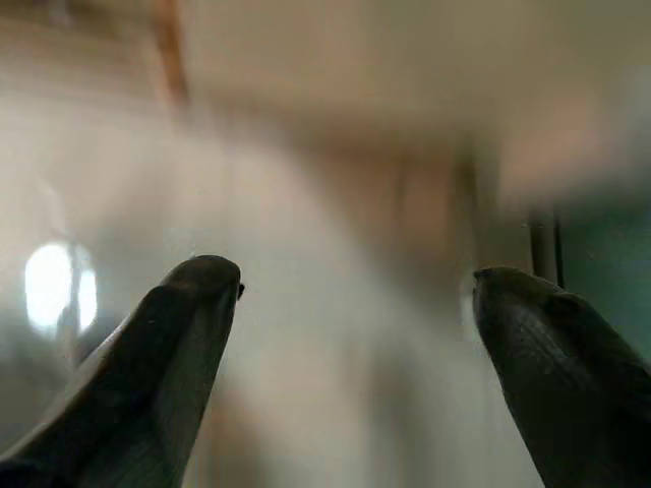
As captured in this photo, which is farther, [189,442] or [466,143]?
[466,143]

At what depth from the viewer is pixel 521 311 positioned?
77 mm

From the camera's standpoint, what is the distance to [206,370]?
77 mm

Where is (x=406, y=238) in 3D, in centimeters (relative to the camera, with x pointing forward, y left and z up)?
(86.4, -16.5, -0.1)

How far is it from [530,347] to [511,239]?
920mm

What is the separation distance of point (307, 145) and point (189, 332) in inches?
32.47

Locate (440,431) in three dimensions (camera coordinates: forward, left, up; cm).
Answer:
(83.5, -23.1, -39.2)

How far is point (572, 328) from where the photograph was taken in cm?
6.7

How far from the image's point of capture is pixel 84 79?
83.5cm

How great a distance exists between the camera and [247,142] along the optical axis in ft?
2.78

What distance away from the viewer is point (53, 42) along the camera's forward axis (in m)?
0.83

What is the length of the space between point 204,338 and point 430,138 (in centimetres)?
90.0

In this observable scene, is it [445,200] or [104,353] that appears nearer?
[104,353]

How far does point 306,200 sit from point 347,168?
0.372 ft

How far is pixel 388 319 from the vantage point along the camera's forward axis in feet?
2.73

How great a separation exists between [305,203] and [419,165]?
26.8 centimetres

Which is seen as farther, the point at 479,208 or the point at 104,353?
the point at 479,208

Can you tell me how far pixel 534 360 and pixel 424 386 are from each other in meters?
0.83

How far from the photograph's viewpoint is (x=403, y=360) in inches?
32.83

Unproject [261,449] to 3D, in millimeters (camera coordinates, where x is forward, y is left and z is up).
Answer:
(793, 125, -408)

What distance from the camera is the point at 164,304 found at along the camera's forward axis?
2.79 inches
